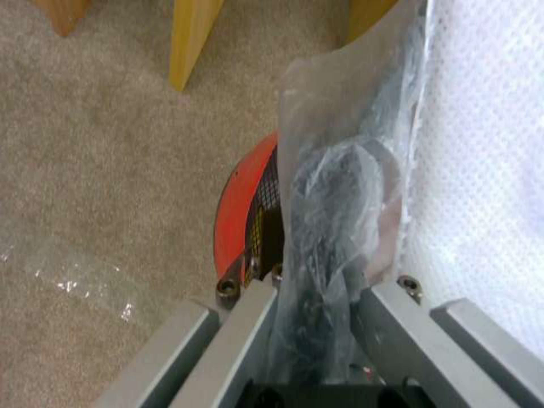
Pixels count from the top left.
For the log: distance between the spot at (37, 149) and the spot at (94, 130), in inches?
Answer: About 2.6 in.
If I'm looking through this camera, how far away is the spot at (84, 251), in inches?
Answer: About 13.3 in.
Give the depth of the spot at (136, 58) relative to the camera. I need it in inches.
Answer: About 16.6 in.
Is the spot at (37, 149) more distant from the camera than 6 in? True or false?
Answer: True.
Is the spot at (152, 102) or the spot at (240, 79) the nearer one?
Answer: The spot at (152, 102).
